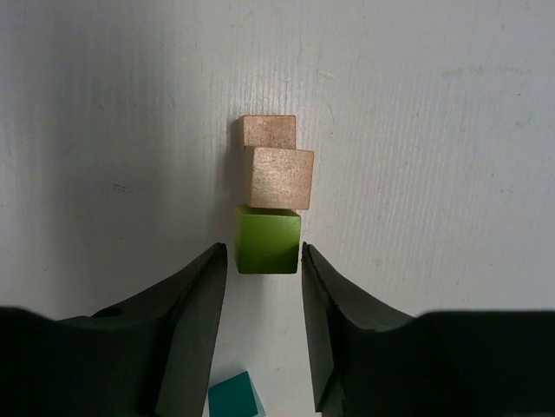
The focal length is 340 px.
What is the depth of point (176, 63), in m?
0.163
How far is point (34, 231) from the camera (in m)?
0.162
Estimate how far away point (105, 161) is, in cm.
16.4
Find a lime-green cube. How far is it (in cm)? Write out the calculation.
Location: (269, 232)
Endpoints: (235, 239), (299, 241)
Size in the image = √((299 - 235)² + (241 - 239)²) = 64 px
Actual size ≈ 2.8 cm
Depth = focal length × actual size / size in the image = 340 × 2.8 / 64 = 14.9 cm
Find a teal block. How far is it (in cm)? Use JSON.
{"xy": [231, 399], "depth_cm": 18.5}
